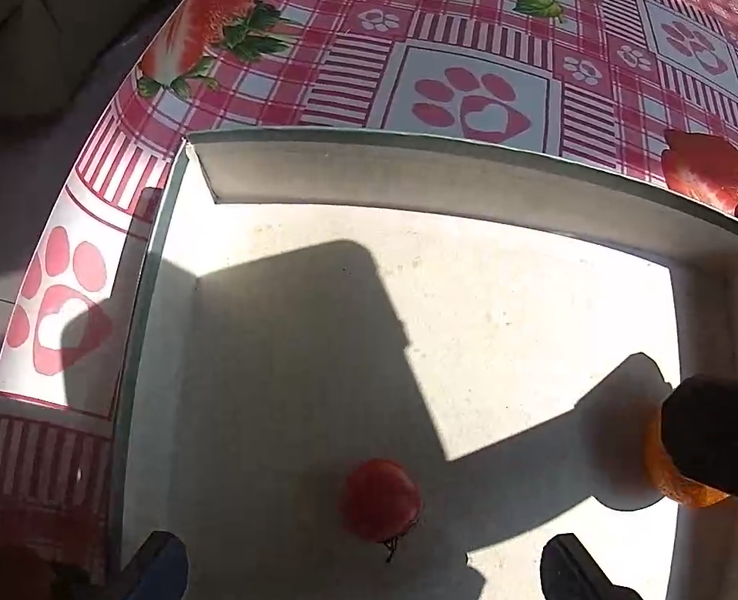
Query: For the shallow white tray @ 481,175 and the red tomato @ 382,498, how much farther from the camera is the first?
A) 9.2 centimetres
B) 3.0 centimetres
C) 6.3 centimetres
D) 4.4 centimetres
Result: B
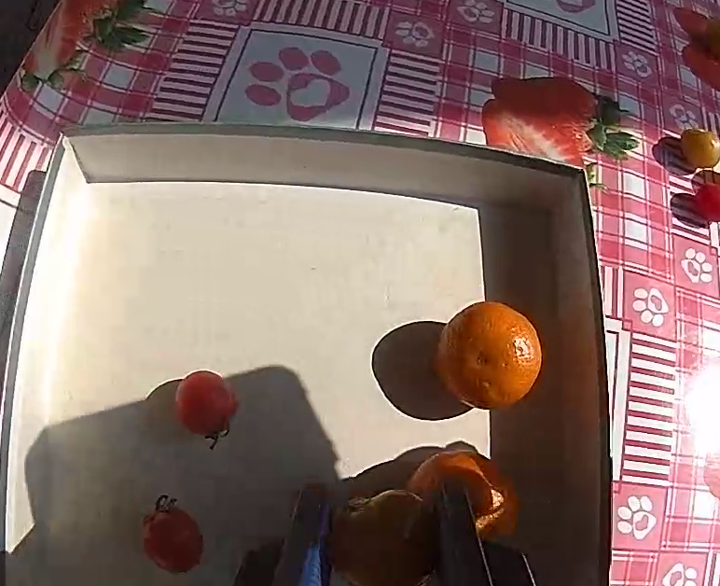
Query: For the white tray @ 305,151 and the small yellow-brown tomato @ 380,543, how much farther from the camera is the first?
A) 7.3 centimetres
B) 4.8 centimetres
C) 11.0 centimetres
Result: C
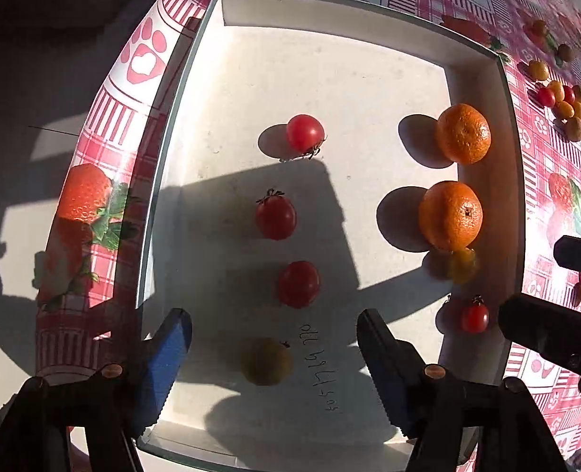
Query: For the white tray @ 366,22 and the yellow-green tomato @ 267,361, how much farther from the camera is the first?
A) 2.4 centimetres
B) 1.4 centimetres
Result: A
